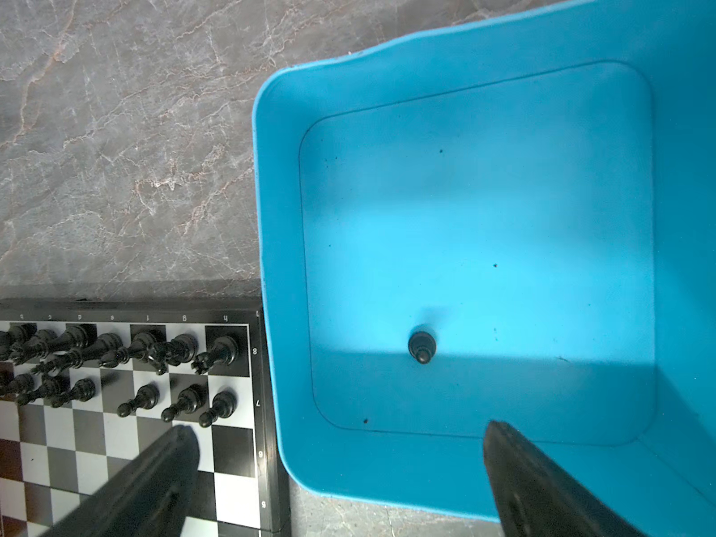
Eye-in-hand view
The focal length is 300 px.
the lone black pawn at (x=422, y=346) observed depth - 17 centimetres
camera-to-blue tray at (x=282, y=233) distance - 16 centimetres
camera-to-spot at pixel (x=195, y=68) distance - 20 centimetres
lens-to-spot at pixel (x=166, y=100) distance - 21 centimetres
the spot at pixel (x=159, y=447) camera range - 8 centimetres
